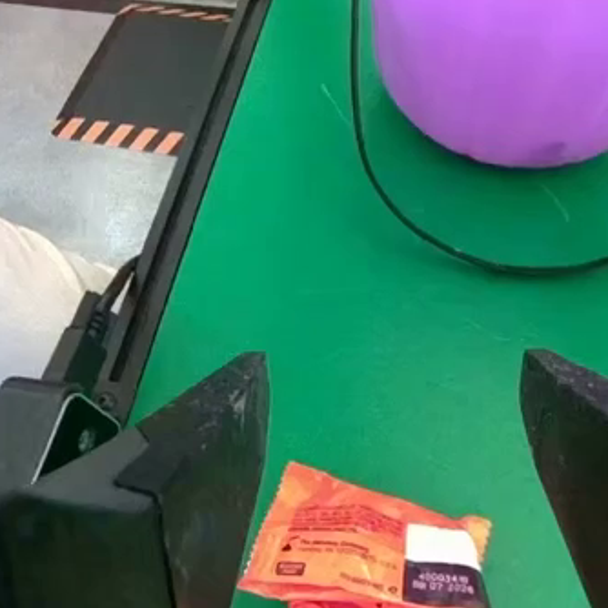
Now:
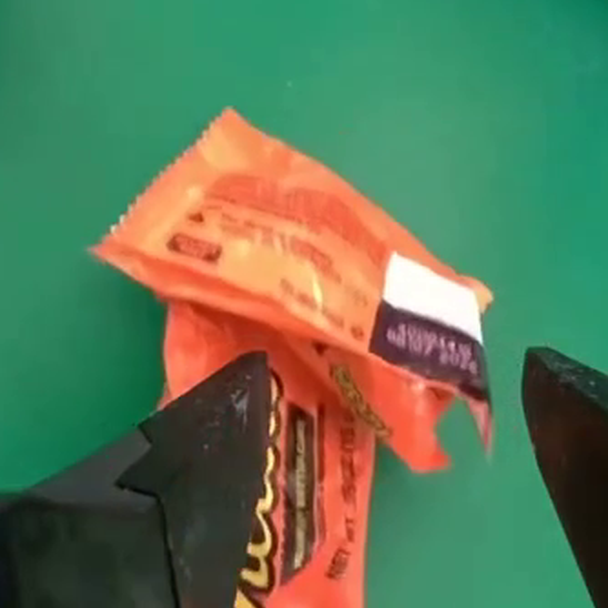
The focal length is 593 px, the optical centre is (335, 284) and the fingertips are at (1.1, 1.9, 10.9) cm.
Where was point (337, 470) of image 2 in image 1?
out of view
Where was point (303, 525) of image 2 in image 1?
out of view
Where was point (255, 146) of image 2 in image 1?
[311, 482]
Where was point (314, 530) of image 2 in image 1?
out of view
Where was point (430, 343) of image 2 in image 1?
[441, 581]
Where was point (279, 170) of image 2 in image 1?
[327, 494]
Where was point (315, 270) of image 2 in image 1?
[360, 558]
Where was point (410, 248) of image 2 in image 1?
[419, 515]
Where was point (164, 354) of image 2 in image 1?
out of view
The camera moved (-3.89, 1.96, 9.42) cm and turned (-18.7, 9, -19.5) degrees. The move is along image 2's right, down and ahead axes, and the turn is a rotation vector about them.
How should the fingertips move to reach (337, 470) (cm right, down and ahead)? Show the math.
Match in image 1: out of view, so can't triangulate
Depth by eye ≈ 12.3 cm
Right of the camera = (x − centre x) × depth / focal length = (337 − 335) × 12.3 / 593 = 0.0 cm
Down from the camera = (y − centre y) × depth / focal length = (470 − 284) × 12.3 / 593 = 3.9 cm
From the fingertips = (right, down, depth) − fingertips = (0.0, 3.9, 12.3) − (1.1, 1.9, 10.9) = (-1.1, 2.0, 1.4) cm
Between the fingers? no
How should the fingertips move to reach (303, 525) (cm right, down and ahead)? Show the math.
Match in image 1: out of view, so can't triangulate
Depth by eye ≈ 11.7 cm
Right of the camera = (x − centre x) × depth / focal length = (303 − 335) × 11.7 / 593 = -0.6 cm
Down from the camera = (y − centre y) × depth / focal length = (525 − 284) × 11.7 / 593 = 4.8 cm
From the fingertips = (right, down, depth) − fingertips = (-0.6, 4.8, 11.7) − (1.1, 1.9, 10.9) = (-1.7, 2.9, 0.8) cm
Between the fingers? no
